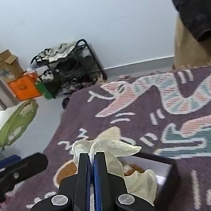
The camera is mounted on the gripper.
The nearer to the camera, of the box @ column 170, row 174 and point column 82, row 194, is point column 82, row 194.
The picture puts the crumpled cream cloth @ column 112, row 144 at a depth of 5.8 in.
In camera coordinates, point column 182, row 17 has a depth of 19.9 in.
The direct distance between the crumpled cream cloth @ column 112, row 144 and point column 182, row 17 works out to 19.5 in.
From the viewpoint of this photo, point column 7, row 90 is 102.5 in away.
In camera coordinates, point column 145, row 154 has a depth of 10.3 in.
